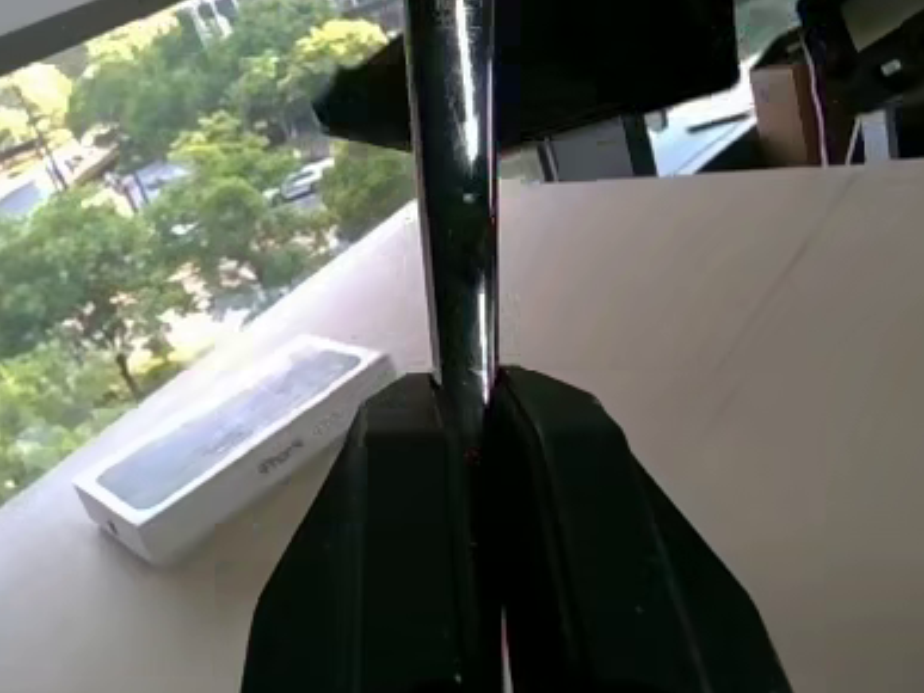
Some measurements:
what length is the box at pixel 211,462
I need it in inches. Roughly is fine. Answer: Probably 7 inches.
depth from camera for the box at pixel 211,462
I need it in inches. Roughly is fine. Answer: Depth: 19 inches.
